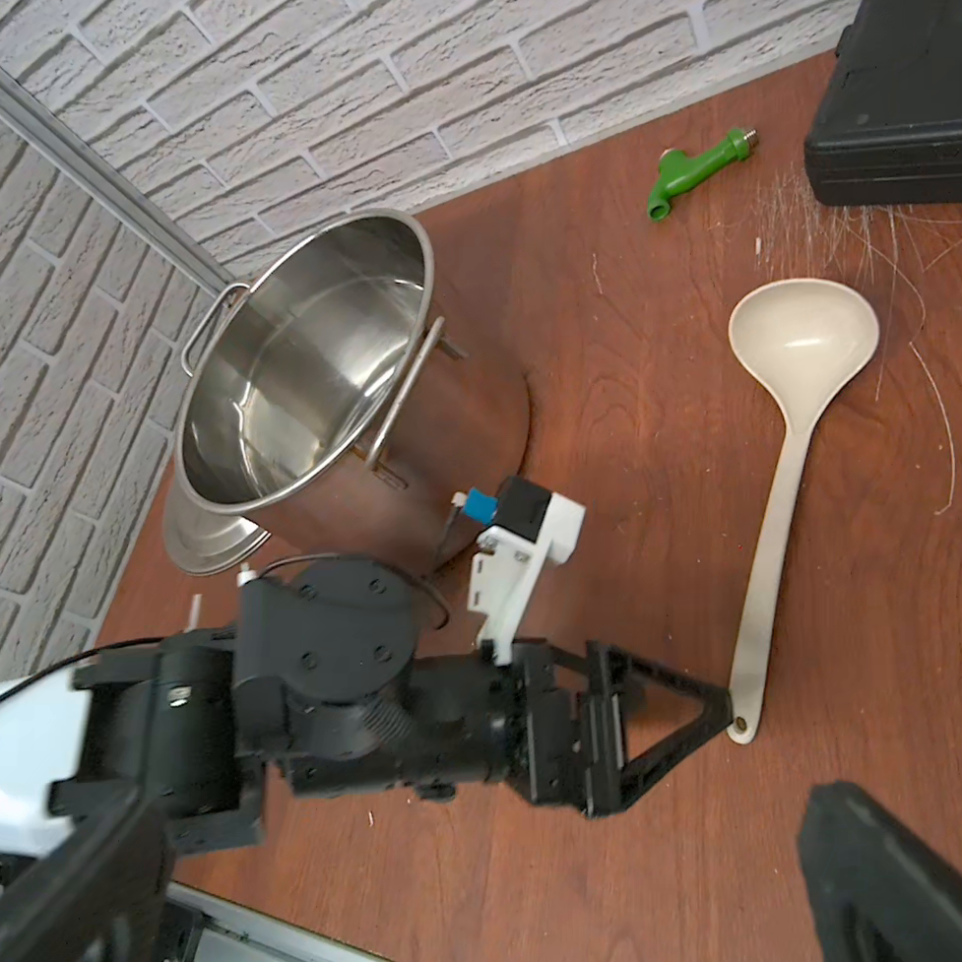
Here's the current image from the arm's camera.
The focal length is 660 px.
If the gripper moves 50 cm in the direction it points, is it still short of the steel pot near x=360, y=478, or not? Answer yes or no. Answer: no
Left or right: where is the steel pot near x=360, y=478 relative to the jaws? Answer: left
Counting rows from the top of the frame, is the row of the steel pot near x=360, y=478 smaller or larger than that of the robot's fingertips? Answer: smaller
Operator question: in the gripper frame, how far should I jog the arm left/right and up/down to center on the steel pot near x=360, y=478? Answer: left: 9.1 cm / down: 12.8 cm
